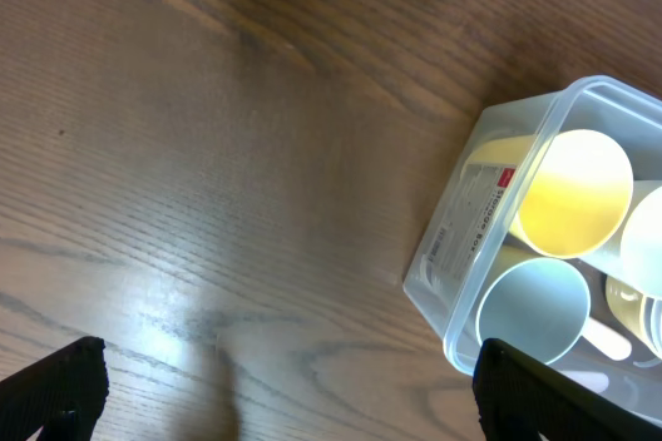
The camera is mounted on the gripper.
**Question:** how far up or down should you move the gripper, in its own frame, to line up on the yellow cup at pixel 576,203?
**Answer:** Down: 33 mm.

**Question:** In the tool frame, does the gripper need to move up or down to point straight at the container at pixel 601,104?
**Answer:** Up.

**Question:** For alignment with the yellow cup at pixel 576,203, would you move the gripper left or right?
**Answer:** Right.

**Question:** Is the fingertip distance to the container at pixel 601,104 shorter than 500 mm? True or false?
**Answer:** True.

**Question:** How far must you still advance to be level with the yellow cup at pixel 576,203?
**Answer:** 164 mm.

